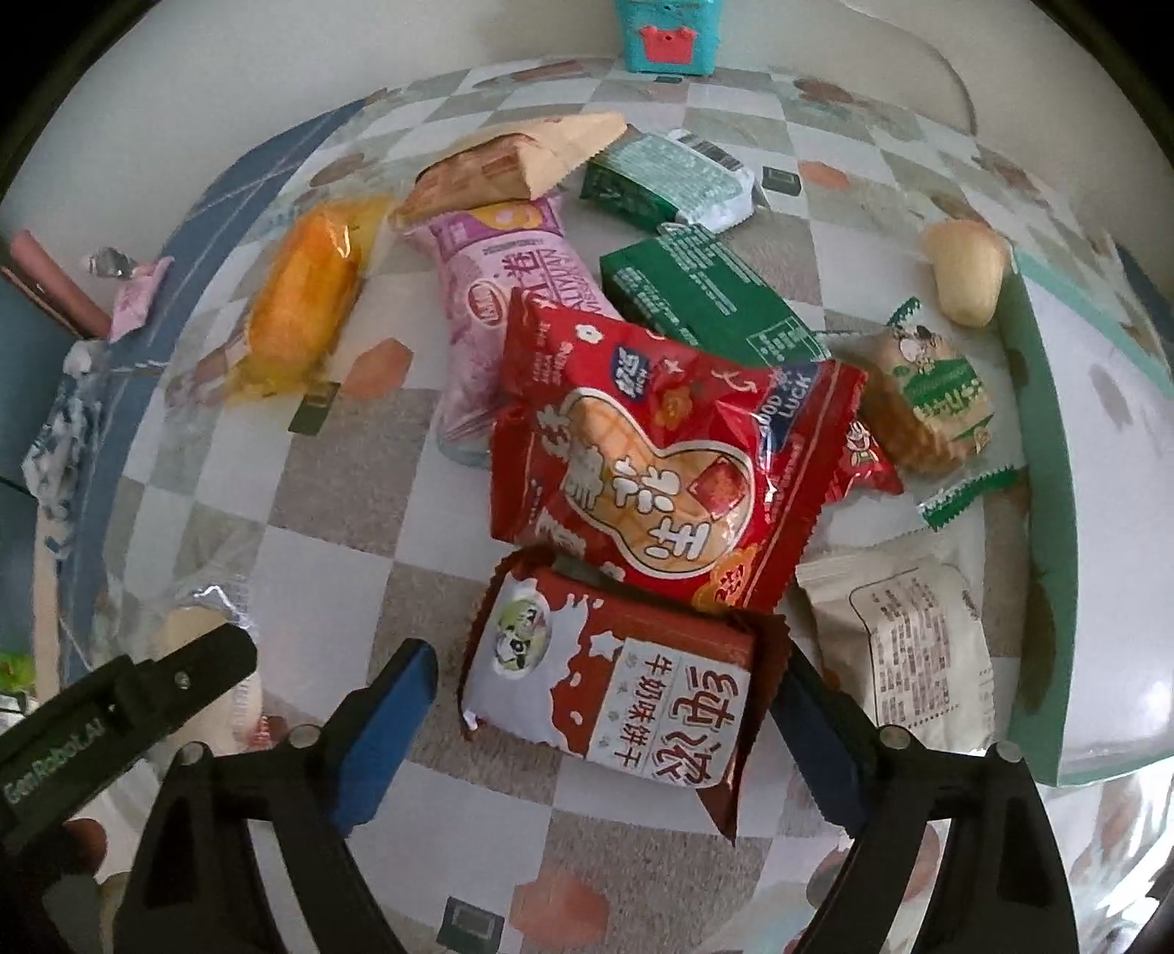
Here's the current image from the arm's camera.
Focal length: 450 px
To increase the gap between the red-and-white packet near (679, 468) and the white printed packet near (899, 621) by moving only the red-and-white packet near (679, 468), do I sweep it left or right in the image?
Answer:
Left
Which side of the white printed packet near (899, 621) do I nudge, right or left, so it ends up closer to the middle of the image?
Answer:
Right
